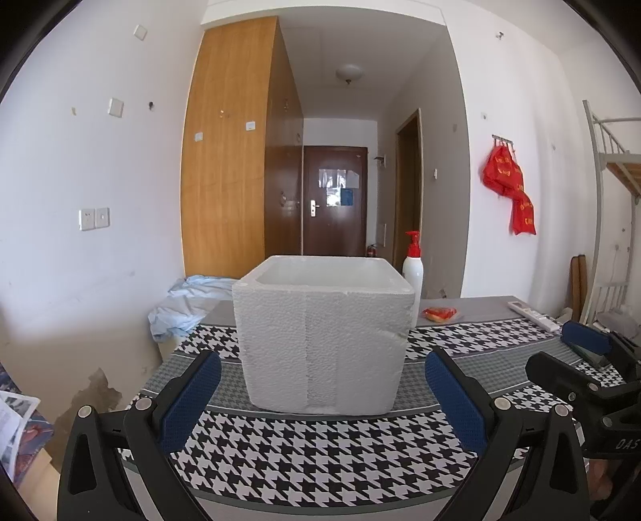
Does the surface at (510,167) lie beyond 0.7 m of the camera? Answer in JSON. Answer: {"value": true}
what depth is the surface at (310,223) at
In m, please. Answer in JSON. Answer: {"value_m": 3.920}
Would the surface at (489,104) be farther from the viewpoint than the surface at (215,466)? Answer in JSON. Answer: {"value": true}
